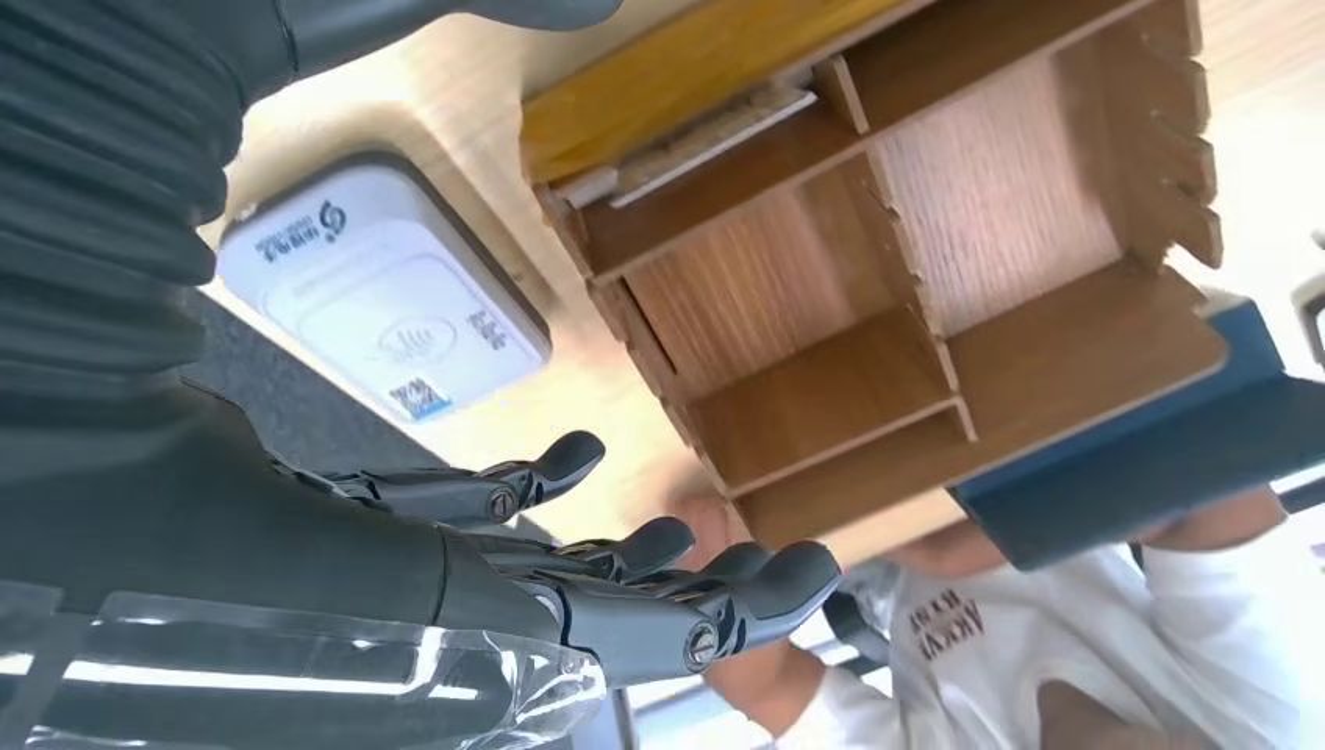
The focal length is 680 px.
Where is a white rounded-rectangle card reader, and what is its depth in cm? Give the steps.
Pixel: (383, 305)
Endpoints: (289, 189), (469, 403)
Size in pixels = √((469 − 289)² + (403 − 189)²) = 280 px
Physical size ≈ 12.8 cm
Depth = focal length × physical size / size in pixels = 680 × 12.8 / 280 = 31.1 cm
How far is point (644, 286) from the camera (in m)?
0.288
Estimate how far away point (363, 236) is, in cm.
26.1
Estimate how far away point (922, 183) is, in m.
0.273
